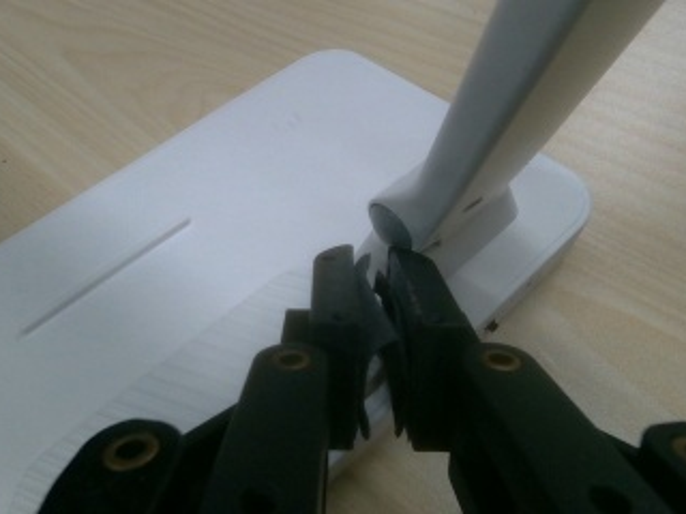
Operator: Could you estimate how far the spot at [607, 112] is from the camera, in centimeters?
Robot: Around 17.6 centimeters
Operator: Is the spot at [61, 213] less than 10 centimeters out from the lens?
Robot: No
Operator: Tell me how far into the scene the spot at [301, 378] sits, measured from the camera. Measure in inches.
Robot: Around 2.6 inches
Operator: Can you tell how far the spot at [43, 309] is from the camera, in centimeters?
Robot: Around 13.2 centimeters
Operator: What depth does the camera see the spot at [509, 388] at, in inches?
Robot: Around 2.5 inches
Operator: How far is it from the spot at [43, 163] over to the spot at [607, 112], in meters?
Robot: Around 0.220 meters
